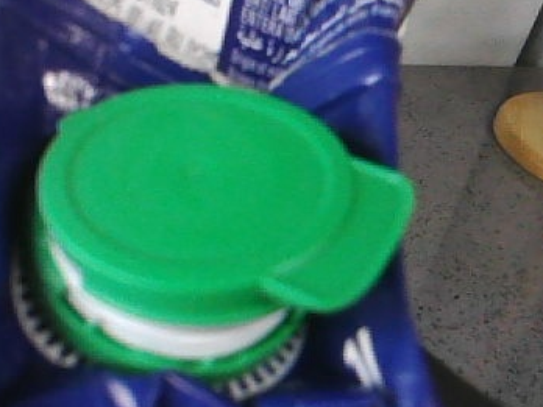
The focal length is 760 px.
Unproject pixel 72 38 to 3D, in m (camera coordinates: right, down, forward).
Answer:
(-0.021, -0.018, 0.079)

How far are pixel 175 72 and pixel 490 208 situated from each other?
0.403 metres

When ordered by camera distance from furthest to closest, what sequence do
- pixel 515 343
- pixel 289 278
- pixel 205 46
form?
pixel 515 343, pixel 205 46, pixel 289 278

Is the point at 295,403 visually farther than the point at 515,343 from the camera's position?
No

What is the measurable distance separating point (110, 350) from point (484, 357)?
316mm

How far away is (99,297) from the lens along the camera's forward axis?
6.6cm

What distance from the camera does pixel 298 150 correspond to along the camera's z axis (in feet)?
0.244

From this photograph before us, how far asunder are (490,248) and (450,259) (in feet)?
0.096

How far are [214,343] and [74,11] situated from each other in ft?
0.125

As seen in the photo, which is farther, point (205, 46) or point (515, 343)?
point (515, 343)

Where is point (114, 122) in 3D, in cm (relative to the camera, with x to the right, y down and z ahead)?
(-1.6, -0.8, 7.5)

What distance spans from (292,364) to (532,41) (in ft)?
1.886

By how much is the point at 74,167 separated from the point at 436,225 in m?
0.384

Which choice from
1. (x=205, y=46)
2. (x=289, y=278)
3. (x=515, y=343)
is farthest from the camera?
(x=515, y=343)

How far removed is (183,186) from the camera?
71mm

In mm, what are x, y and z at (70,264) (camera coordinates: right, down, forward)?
(-18, 5, 67)

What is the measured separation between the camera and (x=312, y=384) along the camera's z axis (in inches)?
2.95

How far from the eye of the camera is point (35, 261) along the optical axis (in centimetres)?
7.1

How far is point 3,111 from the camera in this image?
7.3 cm

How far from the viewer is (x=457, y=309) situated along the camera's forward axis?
384 mm

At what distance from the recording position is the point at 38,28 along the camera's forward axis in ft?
0.252

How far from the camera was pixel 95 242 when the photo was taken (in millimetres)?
65

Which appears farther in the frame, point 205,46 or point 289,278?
point 205,46
